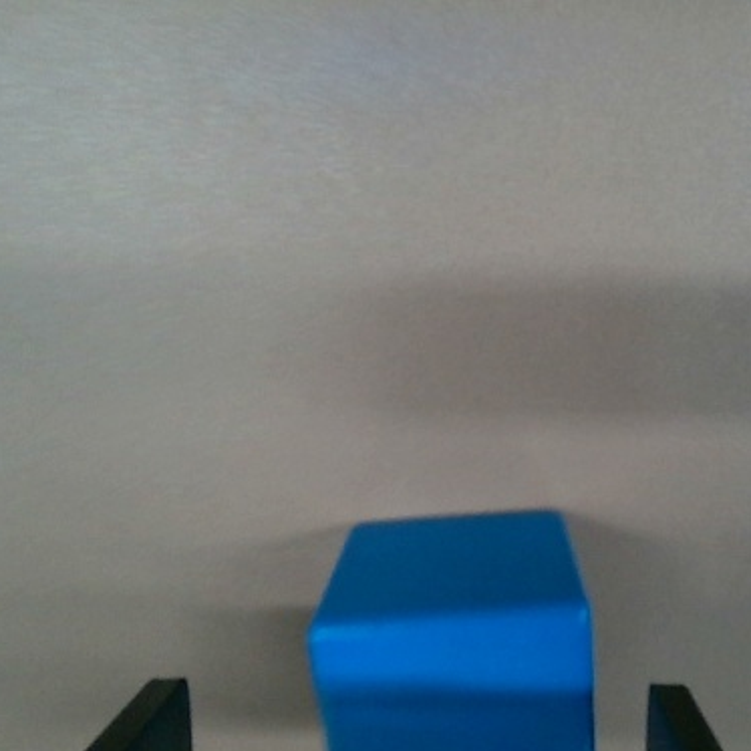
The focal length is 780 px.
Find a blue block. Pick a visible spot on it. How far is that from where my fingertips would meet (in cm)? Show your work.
Where the fingertips would meet: pixel (426, 703), depth ≈ 16.4 cm
Blue block: pixel (458, 699), depth ≈ 13.8 cm
Forward = object depth − fingertip depth = 13.8 − 16.4 = -2.6 cm
Right of the fingertips ≈ 0.7 cm
Down from the fingertips ≈ -1.0 cm
Straight-line distance = √(forward² + right² + down²) = √((-2.6)² + 0.7² + (-1.0)²) = 2.9 cm
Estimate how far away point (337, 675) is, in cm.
13.6
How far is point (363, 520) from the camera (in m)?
0.178
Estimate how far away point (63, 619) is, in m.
0.184
